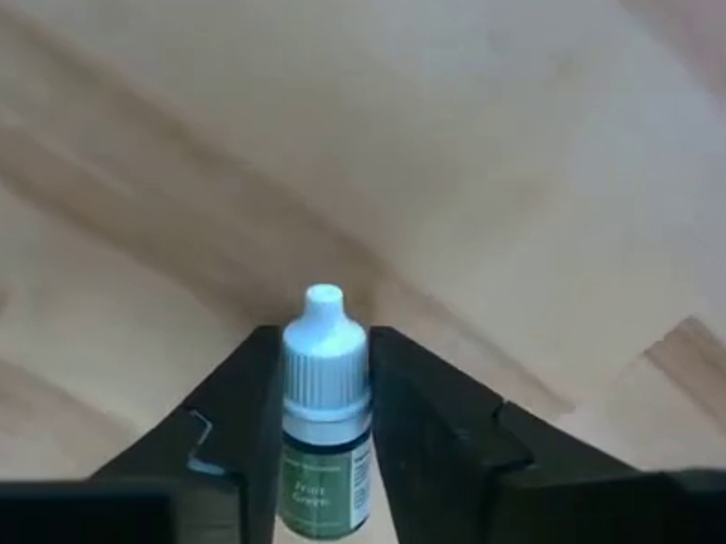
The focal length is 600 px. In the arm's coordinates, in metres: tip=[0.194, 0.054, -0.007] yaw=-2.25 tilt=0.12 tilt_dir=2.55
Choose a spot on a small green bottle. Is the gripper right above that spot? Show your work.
Small green bottle: at (321, 462)
Spot straight below the gripper: (337, 360)
Gap right in the picture ≈ -0.003 m
Gap up in the picture ≈ -0.010 m
Picture right, in the arm's axes = (cos(yaw), sin(yaw)) = (cos(-2.25), sin(-2.25)) = (-0.628, -0.778)
Picture up, in the arm's axes = (-sin(yaw), cos(yaw)) = (0.778, -0.628)
Move = gap right × picture right + gap up × picture up = -0.003 × (-0.628, -0.778) + (-0.010) × (0.778, -0.628) = (-0.006, 0.009) m
Goal = tip + move = (0.194, 0.054) + (-0.006, 0.009) = (0.188, 0.063) m
Distance to move = √((-0.006)² + 0.009²) = 0.011 m
Lined up (within 0.02 m)? 0.011 < 0.02, so yes
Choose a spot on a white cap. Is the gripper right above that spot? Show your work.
White cap: at (321, 343)
Spot straight below the gripper: (337, 360)
Gap right in the picture ≈ -0.003 m
Gap up in the picture ≈ 0.009 m
Picture right, in the arm's axes = (cos(yaw), sin(yaw)) = (cos(-2.25), sin(-2.25)) = (-0.628, -0.778)
Picture up, in the arm's axes = (-sin(yaw), cos(yaw)) = (0.778, -0.628)
Move = gap right × picture right + gap up × picture up = -0.003 × (-0.628, -0.778) + 0.009 × (0.778, -0.628) = (0.009, -0.003) m
Goal = tip + move = (0.194, 0.054) + (0.009, -0.003) = (0.203, 0.051) m
Distance to move = √(0.009² + (-0.003)²) = 0.009 m
Lined up (within 0.02 m)? 0.009 < 0.02, so yes
